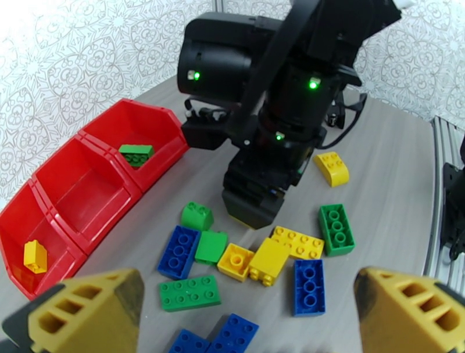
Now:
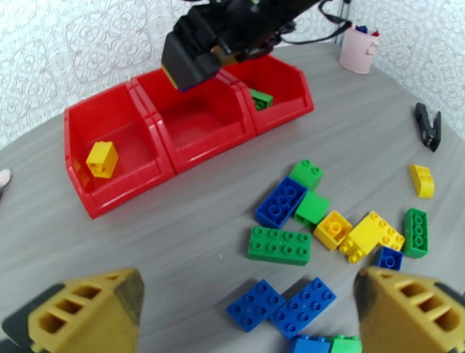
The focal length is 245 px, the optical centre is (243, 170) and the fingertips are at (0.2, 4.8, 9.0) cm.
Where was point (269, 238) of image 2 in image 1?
[176, 291]
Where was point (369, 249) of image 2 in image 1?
[279, 270]
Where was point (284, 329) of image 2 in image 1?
out of view
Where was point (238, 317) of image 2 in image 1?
out of view
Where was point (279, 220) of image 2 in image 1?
[180, 271]
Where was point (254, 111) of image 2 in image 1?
[133, 171]
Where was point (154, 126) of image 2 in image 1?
[54, 221]
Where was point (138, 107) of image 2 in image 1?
[39, 205]
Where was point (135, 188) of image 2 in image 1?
[63, 277]
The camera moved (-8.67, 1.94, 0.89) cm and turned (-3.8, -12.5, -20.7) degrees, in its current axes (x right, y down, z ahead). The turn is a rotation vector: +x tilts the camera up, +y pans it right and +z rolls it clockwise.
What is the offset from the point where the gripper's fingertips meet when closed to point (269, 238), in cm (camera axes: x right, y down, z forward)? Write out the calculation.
Same point in image 1: (176, 291)
Lens distortion: too large to triangulate
Depth ≈ 24.4 cm
Right of the camera ≈ 2.7 cm
Down from the camera ≈ 7.1 cm
Offset = (right, down, depth) - fingertips = (2.7, 7.1, 24.4) - (0.2, 4.8, 9.0) = (2.5, 2.3, 15.4) cm
If I closed now, would that point be between the fingertips? no
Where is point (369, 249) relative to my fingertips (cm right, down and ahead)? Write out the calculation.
Same point in image 1: (279, 270)
Lens distortion: too large to triangulate
Depth ≈ 22.1 cm
Right of the camera ≈ 13.4 cm
Down from the camera ≈ 8.5 cm
Offset = (right, down, depth) - fingertips = (13.4, 8.5, 22.1) - (0.2, 4.8, 9.0) = (13.2, 3.7, 13.1) cm
If I closed now, would that point be between the fingertips? no
